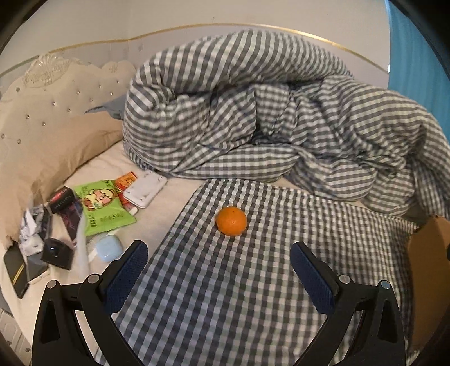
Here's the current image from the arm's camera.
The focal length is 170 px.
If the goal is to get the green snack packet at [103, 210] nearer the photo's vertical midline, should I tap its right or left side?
Left.

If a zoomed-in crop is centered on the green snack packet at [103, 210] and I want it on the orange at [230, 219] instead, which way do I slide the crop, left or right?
Right.

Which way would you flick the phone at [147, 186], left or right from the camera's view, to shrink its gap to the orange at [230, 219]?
Right.

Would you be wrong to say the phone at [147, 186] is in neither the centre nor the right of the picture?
No.

